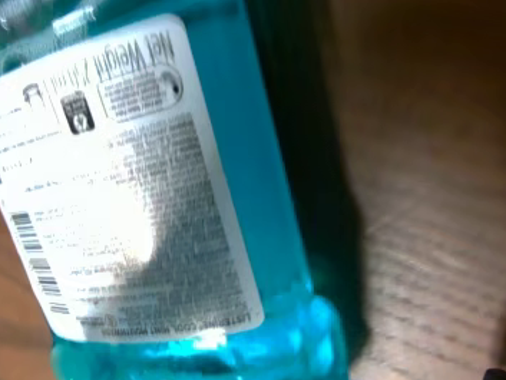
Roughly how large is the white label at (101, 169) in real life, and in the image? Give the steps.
Real size ≈ 5.4 cm
Opposite edges: (68, 48), (149, 340)
Size in pixels = sqrt((149 - 68)^2 + (340 - 48)^2) = 303 px
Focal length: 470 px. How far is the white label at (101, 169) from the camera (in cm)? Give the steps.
Distance = focal length * real size / size in pixels = 470 * 5.4 / 303 = 8.4 cm
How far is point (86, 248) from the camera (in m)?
0.09
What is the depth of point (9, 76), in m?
0.08
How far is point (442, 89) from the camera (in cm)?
8.7
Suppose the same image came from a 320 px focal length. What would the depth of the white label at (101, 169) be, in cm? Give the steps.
Distance = focal length * real size / size in pixels = 320 * 5.4 / 303 = 5.7 cm
